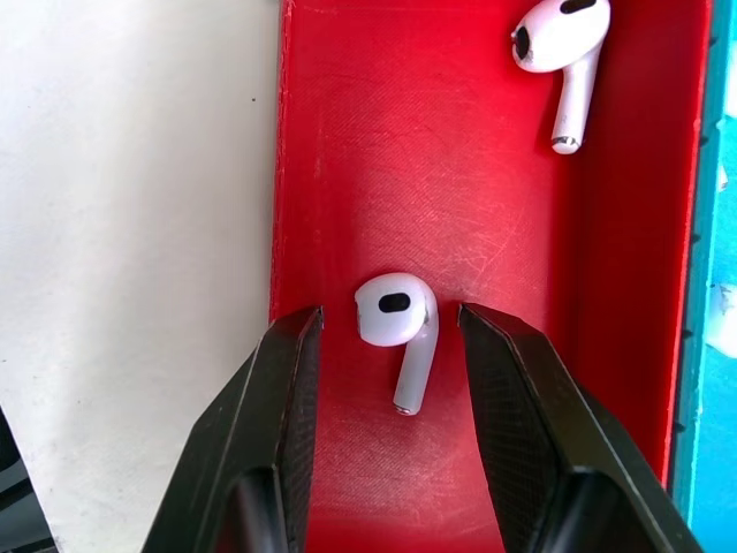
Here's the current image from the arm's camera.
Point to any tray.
(484, 230)
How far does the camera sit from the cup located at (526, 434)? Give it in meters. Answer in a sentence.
I don't see any cup in this image.
